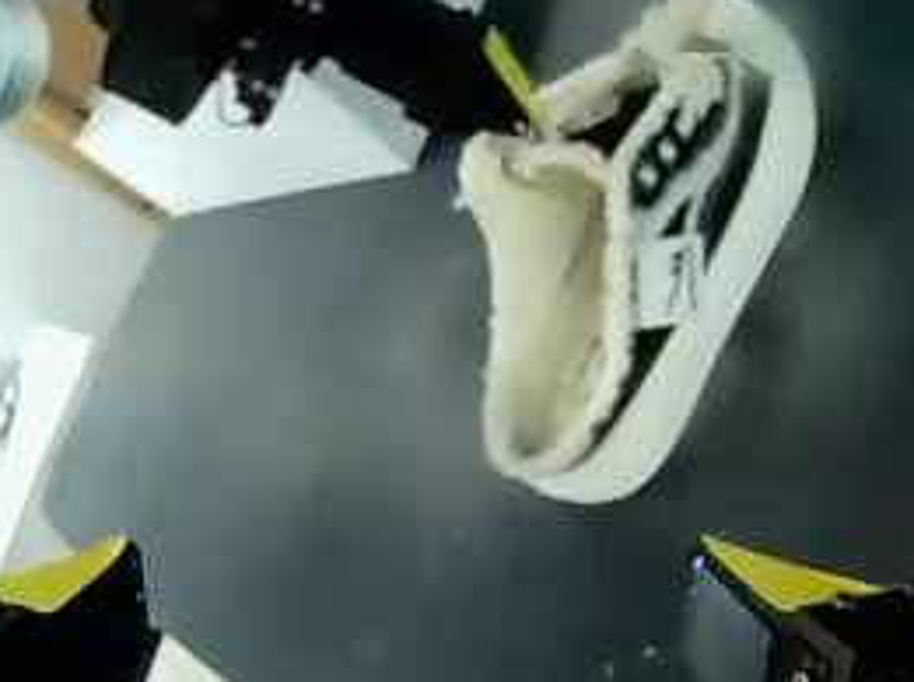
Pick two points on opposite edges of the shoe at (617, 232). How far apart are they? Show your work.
True size ≈ 13.7 cm
Endpoints: (466, 155), (746, 299)
Apparent size = √((746 - 466)² + (299 - 155)²) = 315 px
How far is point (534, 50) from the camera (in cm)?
50.5
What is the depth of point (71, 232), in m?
1.48
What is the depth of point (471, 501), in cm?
35.2
